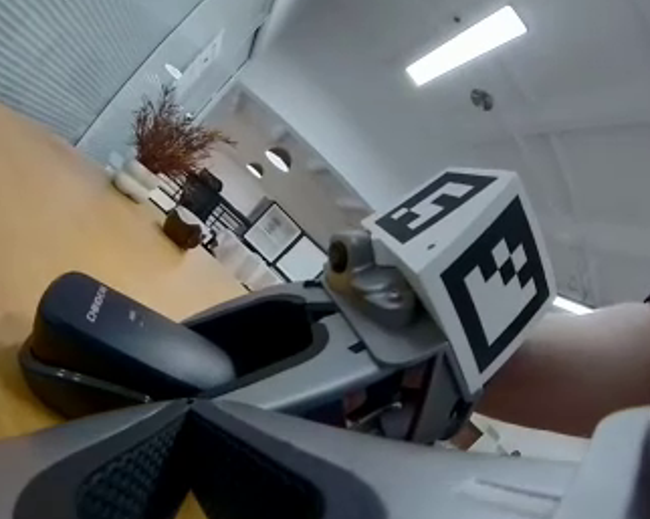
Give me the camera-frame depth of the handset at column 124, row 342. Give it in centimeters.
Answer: Around 9.6 centimetres
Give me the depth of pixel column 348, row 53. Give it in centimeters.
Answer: Around 332.0 centimetres
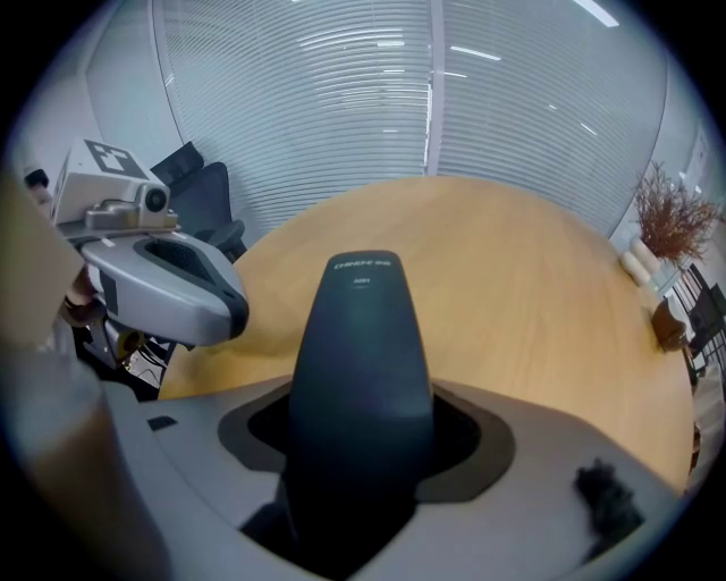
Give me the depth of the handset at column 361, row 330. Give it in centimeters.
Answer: Around 8.2 centimetres
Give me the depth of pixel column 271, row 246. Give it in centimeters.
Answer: Around 22.0 centimetres
